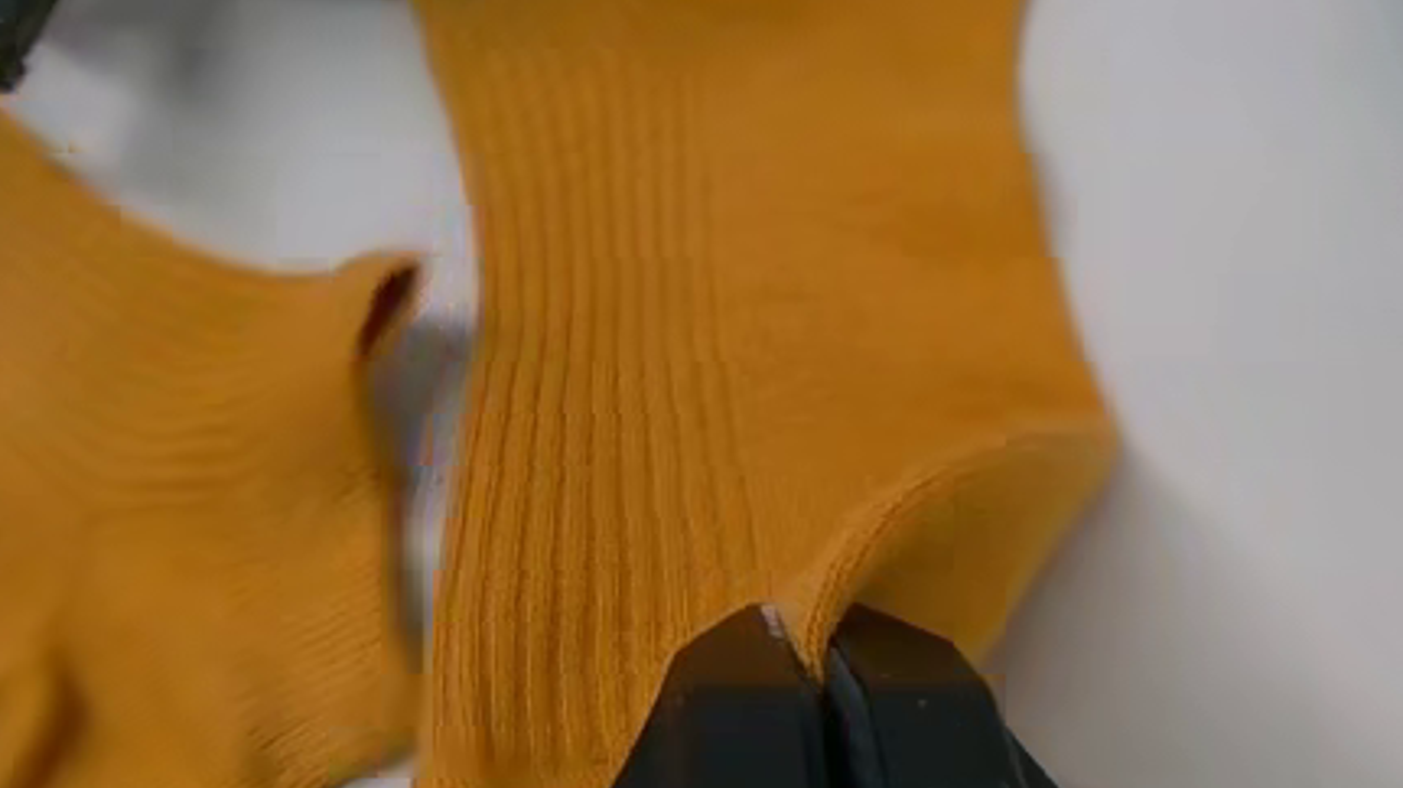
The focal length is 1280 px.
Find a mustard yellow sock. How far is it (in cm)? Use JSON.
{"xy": [782, 372], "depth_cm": 15.7}
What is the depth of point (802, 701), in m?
0.07
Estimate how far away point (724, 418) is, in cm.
15.5
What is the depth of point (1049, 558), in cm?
14.3
